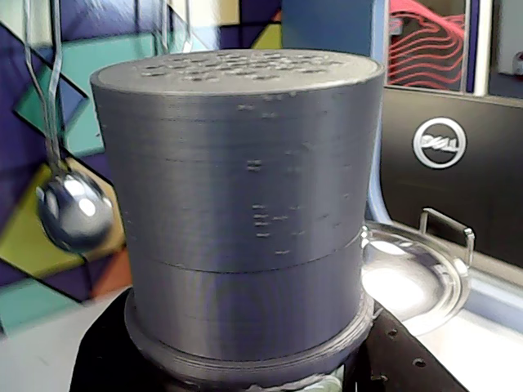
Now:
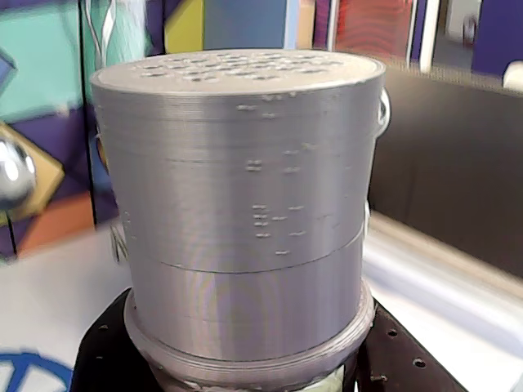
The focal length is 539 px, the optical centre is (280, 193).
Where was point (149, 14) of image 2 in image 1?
[223, 41]
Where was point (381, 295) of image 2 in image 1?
[487, 329]
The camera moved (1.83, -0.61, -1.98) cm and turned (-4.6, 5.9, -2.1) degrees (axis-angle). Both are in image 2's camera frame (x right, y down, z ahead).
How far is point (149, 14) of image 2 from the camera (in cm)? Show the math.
In image 1: (223, 41)
Lens distortion: too large to triangulate
Depth by eye ≈ 31.4 cm
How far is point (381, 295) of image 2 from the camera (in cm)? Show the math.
In image 1: (487, 329)
Lens distortion: too large to triangulate
Depth by eye ≈ 29.5 cm
